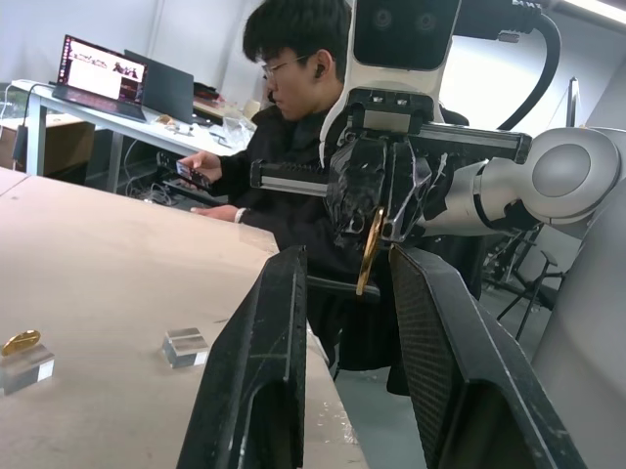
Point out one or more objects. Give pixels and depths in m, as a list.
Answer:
- person [293,118]: 0.890 m

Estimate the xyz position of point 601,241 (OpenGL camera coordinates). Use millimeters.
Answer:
(178, -4, -225)

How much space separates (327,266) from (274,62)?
1.494ft

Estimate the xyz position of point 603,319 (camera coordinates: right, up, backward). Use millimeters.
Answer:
(169, -48, -213)

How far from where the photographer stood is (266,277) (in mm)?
76

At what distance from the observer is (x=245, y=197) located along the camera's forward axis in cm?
96.7

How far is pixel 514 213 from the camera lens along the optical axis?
0.299 m

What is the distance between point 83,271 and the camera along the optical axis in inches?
15.93

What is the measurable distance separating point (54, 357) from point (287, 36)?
73.5 cm

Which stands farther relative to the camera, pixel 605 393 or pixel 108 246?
pixel 108 246

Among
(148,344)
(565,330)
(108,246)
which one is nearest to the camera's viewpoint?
(565,330)

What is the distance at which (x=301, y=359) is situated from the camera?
0.201 ft

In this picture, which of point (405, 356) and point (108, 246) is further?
point (108, 246)

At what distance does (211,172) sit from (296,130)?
0.232 metres

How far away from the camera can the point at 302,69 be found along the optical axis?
82.6cm

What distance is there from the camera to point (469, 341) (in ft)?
0.197

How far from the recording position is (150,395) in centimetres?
28.9

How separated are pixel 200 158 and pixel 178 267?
504 mm
